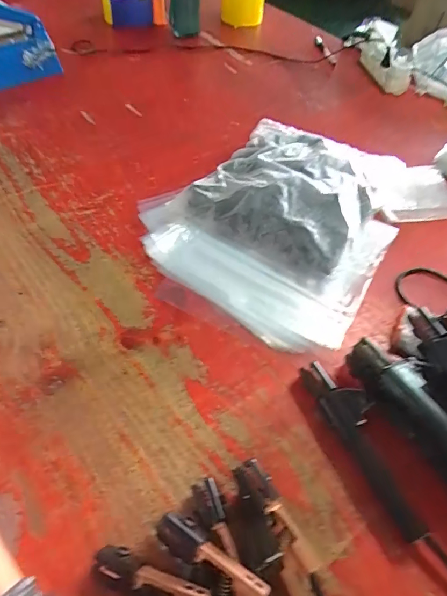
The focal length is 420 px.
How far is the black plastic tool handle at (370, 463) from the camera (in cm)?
45.4
